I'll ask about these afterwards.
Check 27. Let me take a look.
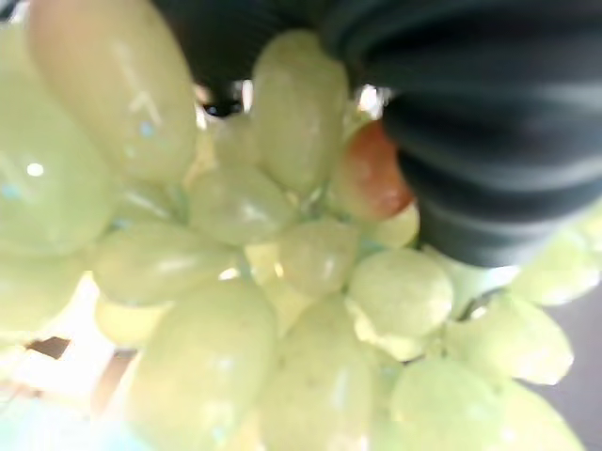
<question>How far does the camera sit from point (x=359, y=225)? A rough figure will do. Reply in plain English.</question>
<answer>The camera is separated from point (x=359, y=225) by 9 cm.</answer>
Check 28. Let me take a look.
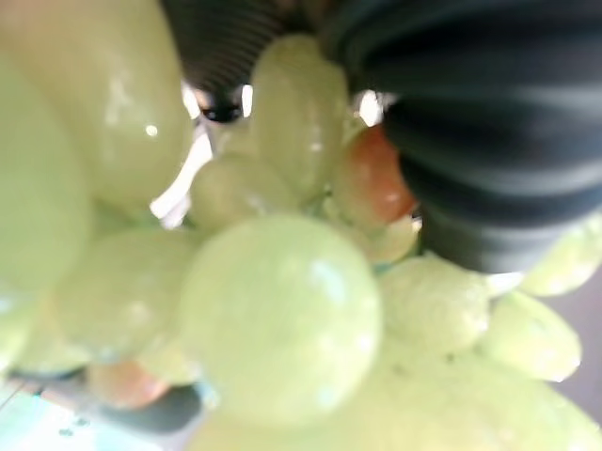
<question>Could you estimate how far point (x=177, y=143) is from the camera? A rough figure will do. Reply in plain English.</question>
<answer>The distance between the camera and point (x=177, y=143) comes out to 7 cm.</answer>
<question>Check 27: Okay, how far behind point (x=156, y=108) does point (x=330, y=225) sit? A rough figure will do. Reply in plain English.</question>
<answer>The extra depth of point (x=330, y=225) over point (x=156, y=108) is 3 cm.</answer>
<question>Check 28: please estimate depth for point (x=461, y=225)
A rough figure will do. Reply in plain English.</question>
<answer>Along the camera's viewing axis, point (x=461, y=225) is 6 cm out.</answer>
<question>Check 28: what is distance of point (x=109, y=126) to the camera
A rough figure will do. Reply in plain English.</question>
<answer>Seen from the camera, point (x=109, y=126) lies at a depth of 6 cm.</answer>
